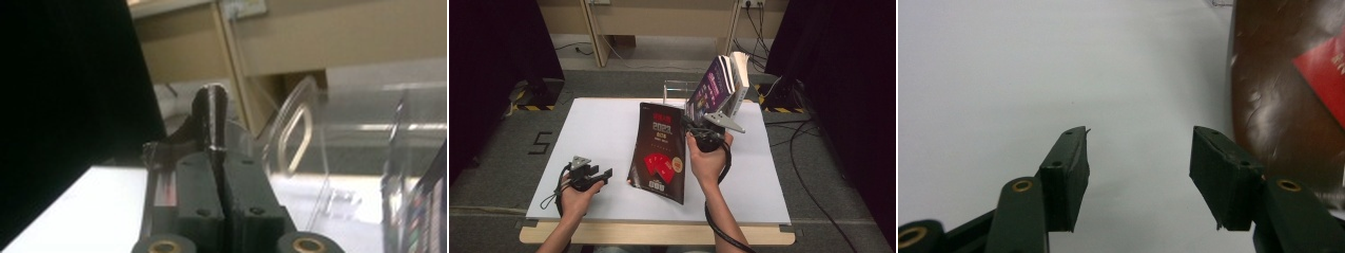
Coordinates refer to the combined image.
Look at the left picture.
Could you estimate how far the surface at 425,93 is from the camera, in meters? 1.89m
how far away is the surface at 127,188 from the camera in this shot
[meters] 0.56m
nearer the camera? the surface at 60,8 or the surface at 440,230 The surface at 440,230
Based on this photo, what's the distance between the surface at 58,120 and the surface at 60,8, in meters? 0.44m
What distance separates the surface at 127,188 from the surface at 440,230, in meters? 0.40m
